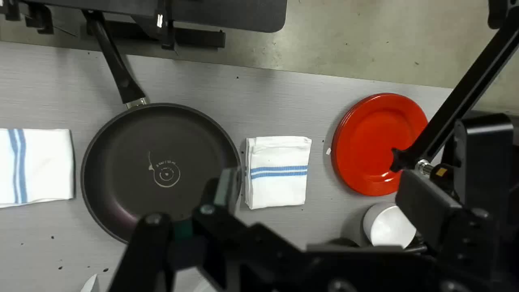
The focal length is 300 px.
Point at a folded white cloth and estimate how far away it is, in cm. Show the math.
Position in the image: (280, 174)
Endpoints: (277, 205), (278, 136)
Size in the image = √((278 - 277)² + (205 - 136)²) = 69 px
Actual size ≈ 16.2 cm
Depth = focal length · actual size / size in the image = 300 · 16.2 / 69 = 70.4 cm
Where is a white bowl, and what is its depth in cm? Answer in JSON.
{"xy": [391, 225], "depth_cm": 74.9}
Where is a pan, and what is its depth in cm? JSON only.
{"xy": [161, 146], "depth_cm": 62.9}
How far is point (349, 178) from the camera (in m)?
0.726
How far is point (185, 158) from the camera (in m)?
0.644
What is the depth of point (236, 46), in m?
1.439
